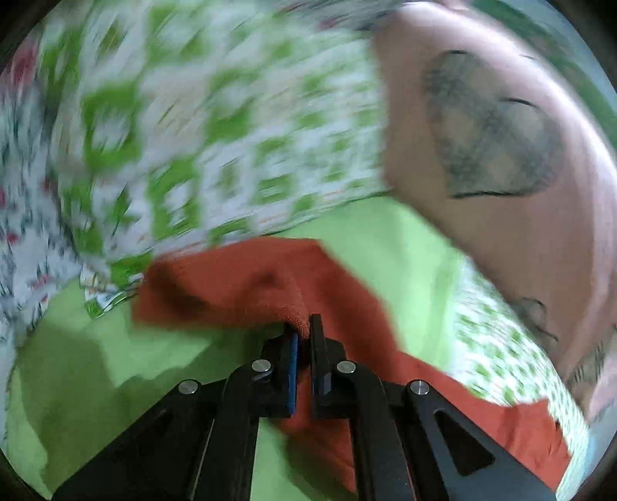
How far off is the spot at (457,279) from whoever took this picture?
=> 26.7 centimeters.
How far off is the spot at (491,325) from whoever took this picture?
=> 24.7 centimeters.
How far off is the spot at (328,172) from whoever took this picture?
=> 20.5 centimeters.
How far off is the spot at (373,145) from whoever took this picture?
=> 23.3 centimeters.
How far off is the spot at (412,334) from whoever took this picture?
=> 20.3 centimeters.
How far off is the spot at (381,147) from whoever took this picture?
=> 24.5 centimeters.
